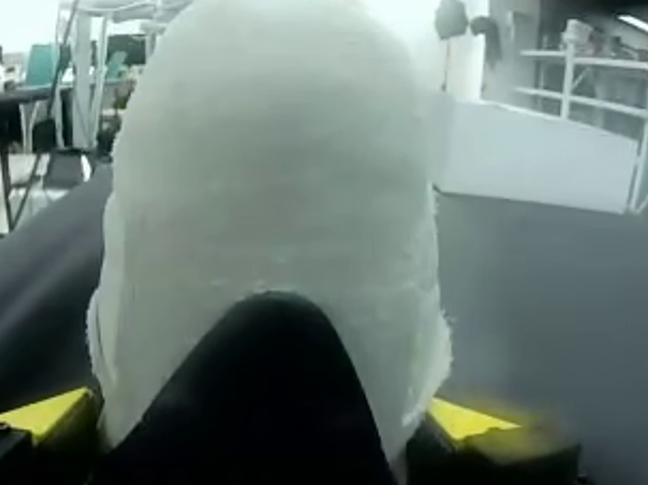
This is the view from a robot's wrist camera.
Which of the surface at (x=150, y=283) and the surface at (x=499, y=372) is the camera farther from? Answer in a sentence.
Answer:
Checking the surface at (x=150, y=283) against the surface at (x=499, y=372), the farther from the camera turns out to be the surface at (x=499, y=372).
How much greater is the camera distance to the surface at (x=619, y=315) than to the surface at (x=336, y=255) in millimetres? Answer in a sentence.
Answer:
Relative to the surface at (x=336, y=255), the surface at (x=619, y=315) is further back by 168 millimeters.
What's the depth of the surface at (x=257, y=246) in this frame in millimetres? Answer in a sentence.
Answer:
The photo places the surface at (x=257, y=246) at a depth of 66 millimeters.
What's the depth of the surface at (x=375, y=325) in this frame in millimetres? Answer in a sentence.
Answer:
The camera depth at the surface at (x=375, y=325) is 75 millimeters.
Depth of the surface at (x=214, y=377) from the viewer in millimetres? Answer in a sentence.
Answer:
Along the camera's viewing axis, the surface at (x=214, y=377) is 62 millimeters out.
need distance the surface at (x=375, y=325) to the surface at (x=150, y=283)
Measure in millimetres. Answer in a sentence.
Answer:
The 3D distance between the surface at (x=375, y=325) and the surface at (x=150, y=283) comes to 37 millimeters.
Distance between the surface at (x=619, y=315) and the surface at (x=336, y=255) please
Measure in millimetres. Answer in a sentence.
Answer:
The direct distance between the surface at (x=619, y=315) and the surface at (x=336, y=255) works out to 254 millimeters.
